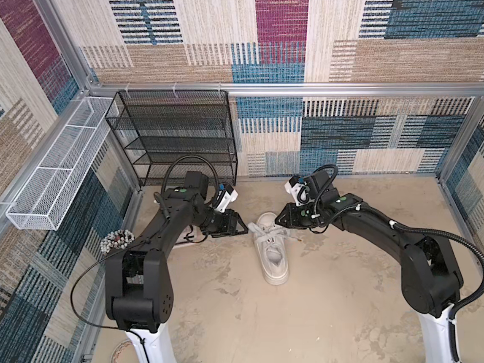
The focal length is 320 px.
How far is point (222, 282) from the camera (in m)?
0.965
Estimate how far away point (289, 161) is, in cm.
121.3
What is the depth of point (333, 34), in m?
0.855
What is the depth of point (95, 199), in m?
0.999
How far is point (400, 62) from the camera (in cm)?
92.5
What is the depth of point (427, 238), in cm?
57.6
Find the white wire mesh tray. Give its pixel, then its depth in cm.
(41, 202), 71.2 cm
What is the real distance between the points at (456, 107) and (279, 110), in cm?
58.2
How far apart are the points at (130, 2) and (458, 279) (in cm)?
95.7
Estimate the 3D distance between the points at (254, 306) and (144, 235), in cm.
45.0
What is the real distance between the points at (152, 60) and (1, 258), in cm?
61.3
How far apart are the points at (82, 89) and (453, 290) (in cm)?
107.1
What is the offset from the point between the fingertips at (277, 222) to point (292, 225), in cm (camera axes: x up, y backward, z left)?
-0.3, 10.6, -3.9
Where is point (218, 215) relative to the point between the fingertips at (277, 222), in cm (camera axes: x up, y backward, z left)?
2.2, 11.3, 15.1
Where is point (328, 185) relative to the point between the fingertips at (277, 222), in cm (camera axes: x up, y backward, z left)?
9.4, 16.8, -12.4
